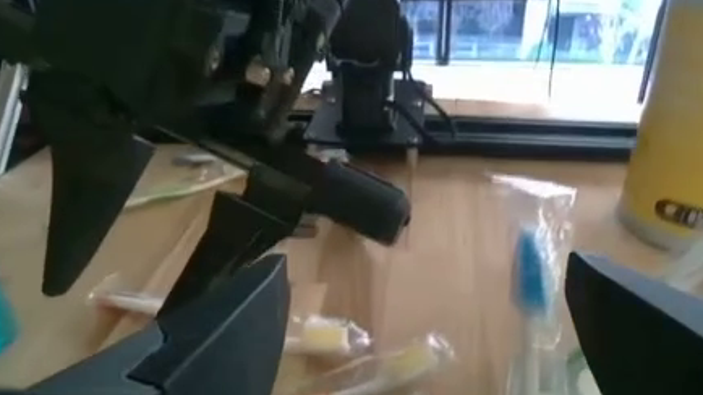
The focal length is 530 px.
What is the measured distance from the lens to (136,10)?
0.490 feet

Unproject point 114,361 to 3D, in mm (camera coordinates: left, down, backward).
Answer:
(28, 19, -65)

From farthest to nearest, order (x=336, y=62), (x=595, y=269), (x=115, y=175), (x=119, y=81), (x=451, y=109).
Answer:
(x=451, y=109), (x=336, y=62), (x=115, y=175), (x=119, y=81), (x=595, y=269)

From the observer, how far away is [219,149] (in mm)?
211

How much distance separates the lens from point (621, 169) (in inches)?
20.66

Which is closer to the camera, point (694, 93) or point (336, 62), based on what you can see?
point (694, 93)

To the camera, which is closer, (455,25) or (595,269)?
(595,269)

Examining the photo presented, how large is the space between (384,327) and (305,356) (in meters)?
0.055

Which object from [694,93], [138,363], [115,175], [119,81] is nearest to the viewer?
[138,363]

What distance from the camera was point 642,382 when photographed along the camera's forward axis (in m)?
0.079

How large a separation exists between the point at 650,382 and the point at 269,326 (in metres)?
0.061

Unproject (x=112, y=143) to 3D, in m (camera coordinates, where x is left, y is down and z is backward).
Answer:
(0.093, -0.021, -0.210)

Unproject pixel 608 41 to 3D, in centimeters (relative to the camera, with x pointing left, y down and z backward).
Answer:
(-160.9, -97.9, -313.0)

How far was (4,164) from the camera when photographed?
55.5 cm

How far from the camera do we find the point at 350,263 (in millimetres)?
409

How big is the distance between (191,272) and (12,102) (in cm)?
48.0

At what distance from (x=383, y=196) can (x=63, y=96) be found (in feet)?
0.403

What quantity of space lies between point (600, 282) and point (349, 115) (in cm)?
48.8

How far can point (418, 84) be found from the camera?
0.622 meters

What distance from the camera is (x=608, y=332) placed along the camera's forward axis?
0.288 feet

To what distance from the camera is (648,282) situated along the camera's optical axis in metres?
0.084

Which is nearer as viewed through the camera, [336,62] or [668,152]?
[668,152]

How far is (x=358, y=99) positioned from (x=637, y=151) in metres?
0.274
